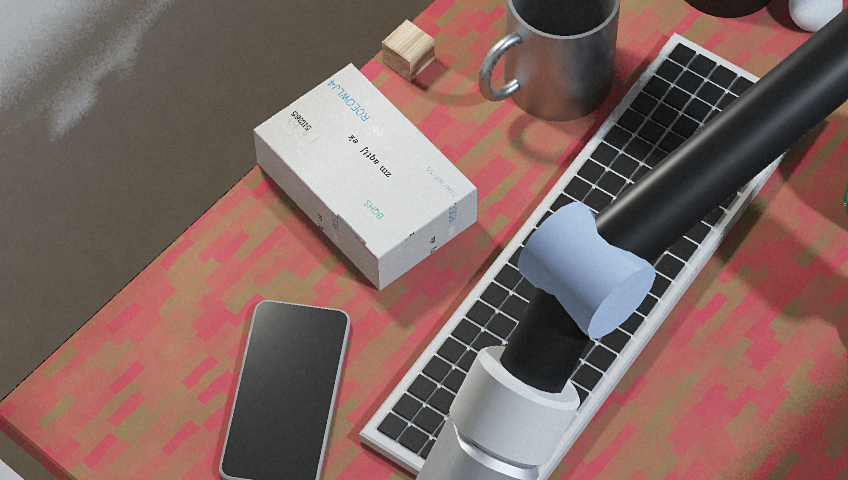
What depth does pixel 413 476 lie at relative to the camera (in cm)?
181.7

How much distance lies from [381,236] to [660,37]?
1.024 feet

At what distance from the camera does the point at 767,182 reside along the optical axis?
1.945 meters

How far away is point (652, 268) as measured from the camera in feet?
4.608

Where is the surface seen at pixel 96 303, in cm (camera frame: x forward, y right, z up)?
(264.1, -34.4, -6.7)

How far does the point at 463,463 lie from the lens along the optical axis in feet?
4.670

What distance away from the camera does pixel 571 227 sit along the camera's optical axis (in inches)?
55.21

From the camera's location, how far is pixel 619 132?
1950 mm

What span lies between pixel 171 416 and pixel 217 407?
0.034m

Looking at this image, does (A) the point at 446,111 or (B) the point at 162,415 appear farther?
(A) the point at 446,111

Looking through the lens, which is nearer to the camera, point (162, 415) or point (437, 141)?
point (162, 415)

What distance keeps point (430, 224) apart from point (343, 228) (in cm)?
6.5

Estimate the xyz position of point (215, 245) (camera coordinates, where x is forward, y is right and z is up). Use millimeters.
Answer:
(1920, -159, -4)

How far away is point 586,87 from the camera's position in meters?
1.944

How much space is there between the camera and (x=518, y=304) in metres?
1.871

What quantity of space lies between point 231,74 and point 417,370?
0.800m
